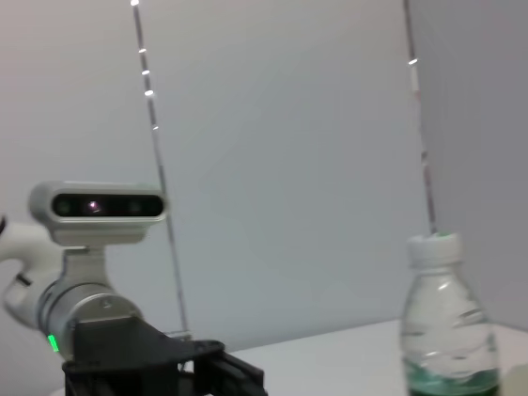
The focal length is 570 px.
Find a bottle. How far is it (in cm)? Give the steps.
Position in the image: (448, 340)
Edges: (403, 351), (494, 339)
Apparent span = sqrt((494 - 403)^2 + (351 - 339)^2) = 92 px
Physical span: about 5.7 cm
Distance from the camera = focal length * physical span / apparent span = 570 * 5.7 / 92 = 35.3 cm
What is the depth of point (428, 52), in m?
0.840
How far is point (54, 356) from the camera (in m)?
0.772
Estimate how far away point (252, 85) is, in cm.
83.7
